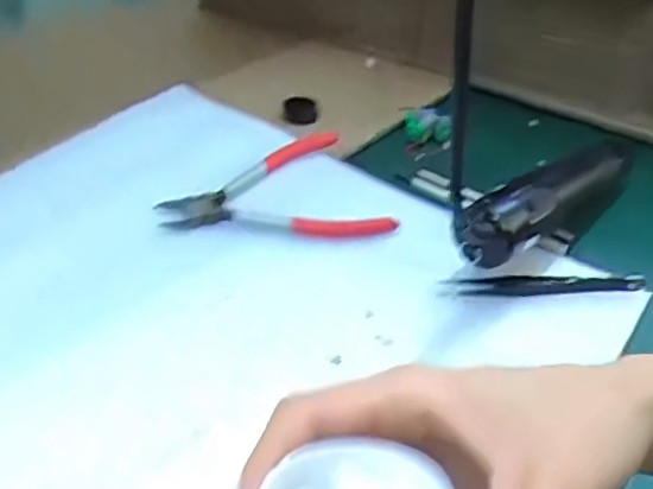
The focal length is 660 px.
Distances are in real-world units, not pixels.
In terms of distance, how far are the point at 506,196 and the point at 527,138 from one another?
0.180 m

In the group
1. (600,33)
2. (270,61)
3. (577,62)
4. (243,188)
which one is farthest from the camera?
(270,61)

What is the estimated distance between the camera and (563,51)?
1.926ft

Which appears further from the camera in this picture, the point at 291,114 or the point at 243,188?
the point at 291,114

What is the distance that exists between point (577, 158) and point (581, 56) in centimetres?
18.4

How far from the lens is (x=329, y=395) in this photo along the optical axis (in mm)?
206

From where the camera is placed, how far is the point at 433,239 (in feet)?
1.334

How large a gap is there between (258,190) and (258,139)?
5.0 centimetres

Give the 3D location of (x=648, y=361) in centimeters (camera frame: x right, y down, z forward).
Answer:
(11.9, 4.3, 24.3)

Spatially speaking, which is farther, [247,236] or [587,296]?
[247,236]

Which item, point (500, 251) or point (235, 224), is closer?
point (500, 251)

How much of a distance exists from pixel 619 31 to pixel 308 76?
0.346 m

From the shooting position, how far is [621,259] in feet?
1.597

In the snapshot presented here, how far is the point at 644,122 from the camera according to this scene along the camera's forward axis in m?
0.536

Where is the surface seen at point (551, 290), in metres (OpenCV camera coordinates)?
(0.128, 0.026, 0.376)

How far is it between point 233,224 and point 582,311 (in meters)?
0.218

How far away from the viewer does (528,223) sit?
357 mm

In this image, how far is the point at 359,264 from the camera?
39.1 centimetres

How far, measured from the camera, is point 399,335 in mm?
348

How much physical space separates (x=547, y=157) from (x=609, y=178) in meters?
0.073

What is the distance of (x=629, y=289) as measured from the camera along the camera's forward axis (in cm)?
38.1

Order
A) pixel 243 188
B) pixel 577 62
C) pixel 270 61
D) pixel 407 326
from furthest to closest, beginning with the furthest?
pixel 270 61, pixel 577 62, pixel 243 188, pixel 407 326

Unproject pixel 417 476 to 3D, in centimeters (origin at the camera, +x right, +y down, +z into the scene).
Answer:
(2.5, 6.5, 18.4)
